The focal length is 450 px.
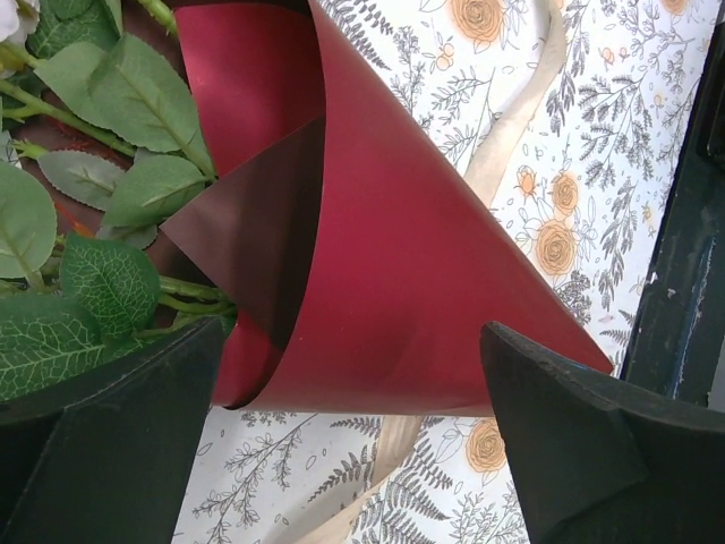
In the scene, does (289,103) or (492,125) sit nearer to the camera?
(289,103)

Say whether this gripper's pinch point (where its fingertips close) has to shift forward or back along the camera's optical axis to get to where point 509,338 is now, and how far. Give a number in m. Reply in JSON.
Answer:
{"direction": "back", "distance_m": 0.025}

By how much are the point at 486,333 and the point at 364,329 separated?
0.042 meters

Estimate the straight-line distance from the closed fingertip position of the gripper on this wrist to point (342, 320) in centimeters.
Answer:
0.4

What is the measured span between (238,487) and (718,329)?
0.449 m

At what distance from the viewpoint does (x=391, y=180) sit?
0.523ft

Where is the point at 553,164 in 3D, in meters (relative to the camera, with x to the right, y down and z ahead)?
(0.145, -0.080, 0.320)

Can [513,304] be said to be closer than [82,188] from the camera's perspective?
No

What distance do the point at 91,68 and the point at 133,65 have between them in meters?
0.015

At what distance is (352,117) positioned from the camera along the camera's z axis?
5.86 inches

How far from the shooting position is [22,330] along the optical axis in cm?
13.8

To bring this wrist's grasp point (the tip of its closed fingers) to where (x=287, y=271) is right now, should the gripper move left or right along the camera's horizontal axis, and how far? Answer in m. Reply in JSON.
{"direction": "left", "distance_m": 0.023}

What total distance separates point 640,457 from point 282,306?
12.0 centimetres

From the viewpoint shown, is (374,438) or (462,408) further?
(374,438)

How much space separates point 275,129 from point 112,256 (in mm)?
87

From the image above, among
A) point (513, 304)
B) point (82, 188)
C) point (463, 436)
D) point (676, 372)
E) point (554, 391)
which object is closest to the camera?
point (554, 391)

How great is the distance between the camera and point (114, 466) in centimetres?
8.4

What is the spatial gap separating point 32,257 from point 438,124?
22.7 centimetres

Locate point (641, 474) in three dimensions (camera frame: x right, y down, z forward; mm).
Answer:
(43, 30, 66)

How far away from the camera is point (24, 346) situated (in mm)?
138

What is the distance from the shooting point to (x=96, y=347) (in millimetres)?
149

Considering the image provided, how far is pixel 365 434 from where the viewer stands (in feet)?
0.856

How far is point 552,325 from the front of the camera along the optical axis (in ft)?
0.797

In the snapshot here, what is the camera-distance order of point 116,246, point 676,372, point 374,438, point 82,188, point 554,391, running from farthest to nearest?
point 676,372 > point 374,438 > point 82,188 > point 116,246 > point 554,391

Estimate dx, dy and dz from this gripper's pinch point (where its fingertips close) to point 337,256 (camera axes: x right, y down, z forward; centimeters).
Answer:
(-0.4, -2.4, -0.6)

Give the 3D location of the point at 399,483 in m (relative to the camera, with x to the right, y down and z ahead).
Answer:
(0.028, 0.128, 0.273)

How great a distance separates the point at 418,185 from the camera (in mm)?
171
